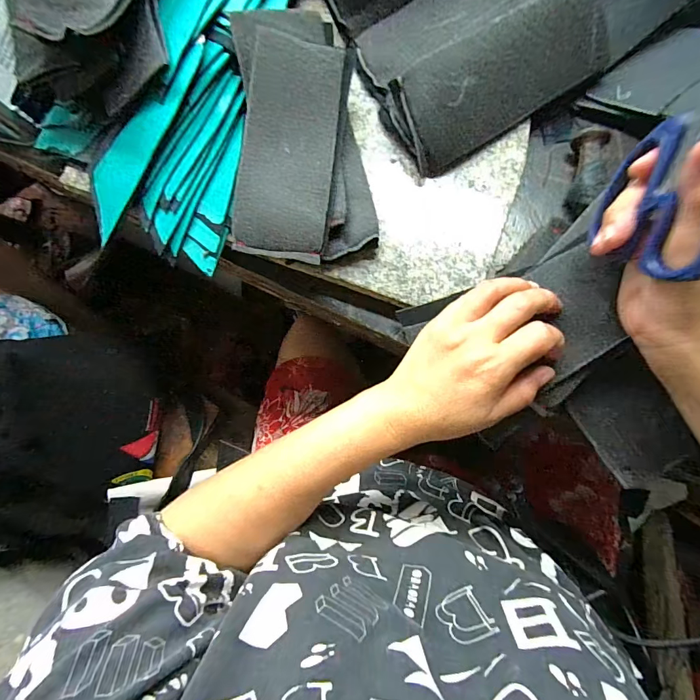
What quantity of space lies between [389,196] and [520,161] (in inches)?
4.51

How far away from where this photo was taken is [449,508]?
374 mm

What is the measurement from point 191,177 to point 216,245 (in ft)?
0.204

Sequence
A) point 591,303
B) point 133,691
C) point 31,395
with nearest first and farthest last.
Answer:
point 133,691 → point 591,303 → point 31,395

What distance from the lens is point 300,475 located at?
0.286 meters

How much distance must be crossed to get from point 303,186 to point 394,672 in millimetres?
325

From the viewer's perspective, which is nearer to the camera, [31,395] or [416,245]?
[416,245]

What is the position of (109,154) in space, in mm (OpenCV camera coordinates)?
(-216, -176, 351)

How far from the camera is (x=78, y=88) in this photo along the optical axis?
33.4cm

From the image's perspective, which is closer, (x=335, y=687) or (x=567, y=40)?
(x=335, y=687)

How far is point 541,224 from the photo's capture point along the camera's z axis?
0.339 meters

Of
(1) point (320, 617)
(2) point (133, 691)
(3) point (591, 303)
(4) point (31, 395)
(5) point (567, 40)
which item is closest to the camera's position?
(2) point (133, 691)

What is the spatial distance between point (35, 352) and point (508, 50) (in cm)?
57.7

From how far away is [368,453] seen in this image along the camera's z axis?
28.5 cm

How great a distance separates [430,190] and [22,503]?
57.3cm

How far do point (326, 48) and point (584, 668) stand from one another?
0.455 m

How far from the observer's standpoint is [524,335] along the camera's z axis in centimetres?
25.5

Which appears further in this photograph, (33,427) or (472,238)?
(33,427)

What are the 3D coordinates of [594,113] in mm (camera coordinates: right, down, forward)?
(216, -210, 344)

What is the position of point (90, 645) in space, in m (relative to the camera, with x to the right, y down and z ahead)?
(-0.129, 0.147, 0.195)

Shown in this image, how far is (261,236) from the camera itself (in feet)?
1.030

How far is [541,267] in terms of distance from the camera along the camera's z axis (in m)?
0.299

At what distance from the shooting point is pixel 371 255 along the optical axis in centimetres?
33.3
